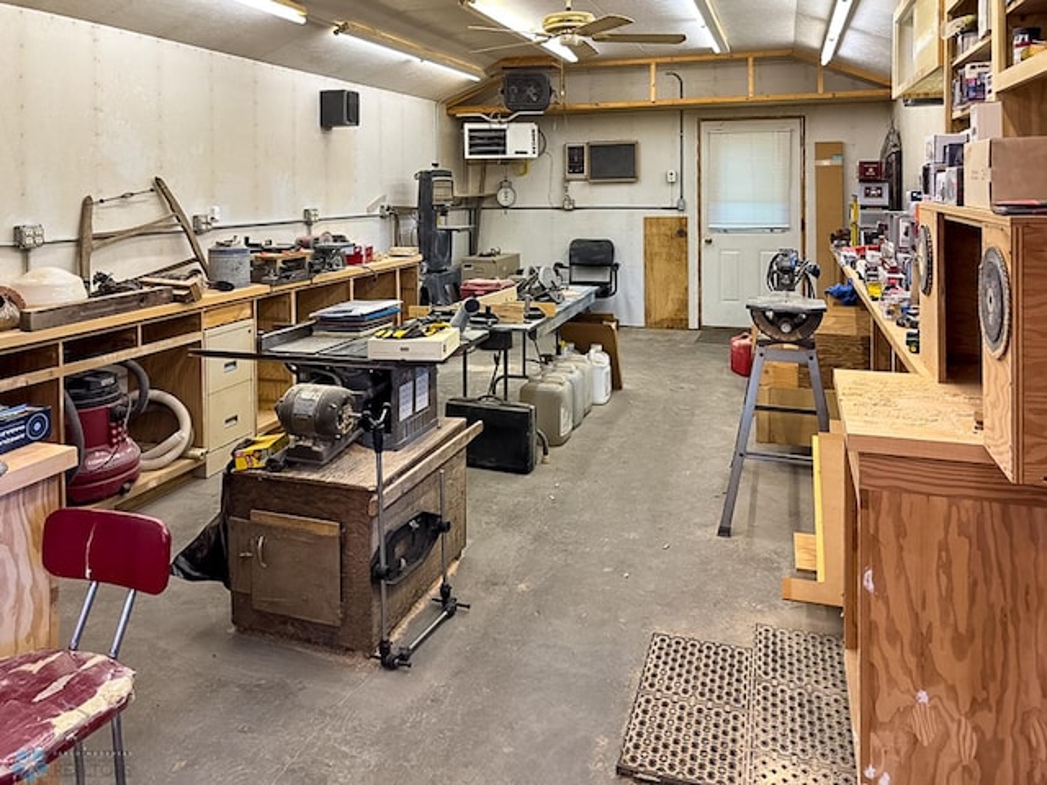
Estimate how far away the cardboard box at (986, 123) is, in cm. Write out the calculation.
Opposite edges: (986, 101), (986, 139)
Actual size ≈ 11.5 cm
Size in pixels = 139 − 101 = 38 px
Focal length ≈ 870 px
Depth = focal length × actual size ÷ size in pixels = 870 × 11.5 ÷ 38 = 263.3 cm
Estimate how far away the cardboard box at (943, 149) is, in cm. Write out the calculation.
Opposite edges: (925, 140), (968, 140)
Actual size ≈ 15.5 cm
Size in pixels = 968 − 925 = 43 px
Depth = focal length × actual size ÷ size in pixels = 870 × 15.5 ÷ 43 = 313.6 cm
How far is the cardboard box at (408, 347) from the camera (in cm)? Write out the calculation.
Opposite edges: (366, 353), (461, 341)
Actual size ≈ 32.2 cm
Size in pixels = √((461 − 366)² + (353 − 341)²) = 96 px
Depth = focal length × actual size ÷ size in pixels = 870 × 32.2 ÷ 96 = 291.8 cm
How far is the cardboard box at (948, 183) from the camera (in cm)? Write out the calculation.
Opposite edges: (949, 166), (949, 204)
Actual size ≈ 9.6 cm
Size in pixels = 204 − 166 = 38 px
Depth = focal length × actual size ÷ size in pixels = 870 × 9.6 ÷ 38 = 219.8 cm
